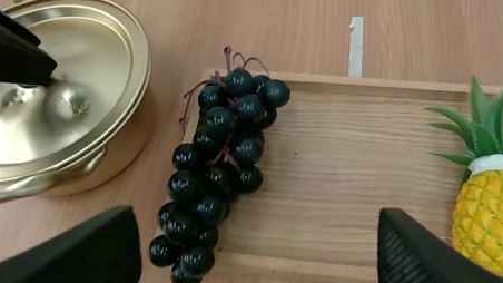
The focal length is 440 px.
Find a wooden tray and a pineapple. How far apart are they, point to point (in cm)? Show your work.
Wooden tray: at (352, 140), depth ~ 34.7 cm
Pineapple: at (502, 232), depth ~ 24.7 cm
Offset in the image plane ~ 8.9 cm
Depth offset = 34.7 - 24.7 = 10.0 cm
Straight-line distance = sqrt(offset in the image plane**2 + depth offset**2) = sqrt(8.9**2 + 10.0**2) = 13.4 cm
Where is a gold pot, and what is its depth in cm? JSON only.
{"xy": [57, 138], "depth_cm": 28.9}
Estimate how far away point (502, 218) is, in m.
0.250
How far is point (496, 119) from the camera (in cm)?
28.7
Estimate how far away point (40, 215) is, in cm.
33.6
